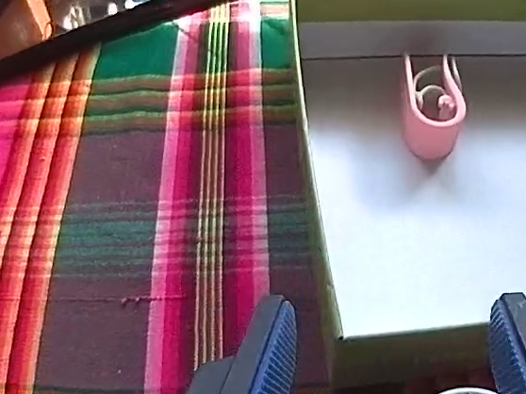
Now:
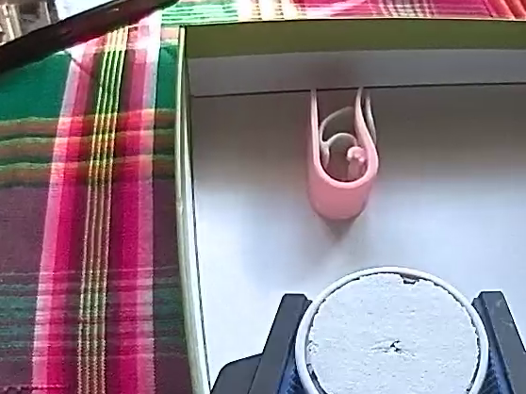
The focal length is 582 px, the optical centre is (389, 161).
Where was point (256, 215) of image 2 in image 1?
[361, 153]
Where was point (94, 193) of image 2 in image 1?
[208, 137]
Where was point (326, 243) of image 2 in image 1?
[421, 176]
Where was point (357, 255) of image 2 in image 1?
[448, 188]
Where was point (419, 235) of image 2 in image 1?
[501, 173]
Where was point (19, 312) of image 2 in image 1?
[139, 235]
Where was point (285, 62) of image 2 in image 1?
[382, 29]
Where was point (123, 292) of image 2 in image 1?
[239, 216]
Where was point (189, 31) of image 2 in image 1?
out of view
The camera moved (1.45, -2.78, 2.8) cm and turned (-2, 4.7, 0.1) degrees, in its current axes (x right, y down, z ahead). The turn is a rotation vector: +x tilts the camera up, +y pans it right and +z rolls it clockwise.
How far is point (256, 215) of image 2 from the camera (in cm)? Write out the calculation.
Match in image 1: (361, 153)
Lens distortion: small
With the camera's turn undone = (361, 153) rotated by (2, -4.7, -0.1) degrees = (313, 133)
Shift in y = 133 − 215 = -82 px
Pixels from centre = 133 − 161 = -28 px
Depth = (focal length × move down − pixels from centre × move ahead) / shift = (582 × (-2.78) − (-28) × 2.8) / (-82) = (-1617.96 − (-78.4)) / (-82) = -1539.56 / (-82) = 18.8 cm
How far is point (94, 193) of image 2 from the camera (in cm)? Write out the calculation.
Match in image 1: (208, 137)
Lens distortion: too large to triangulate
Depth ≈ 18.0 cm
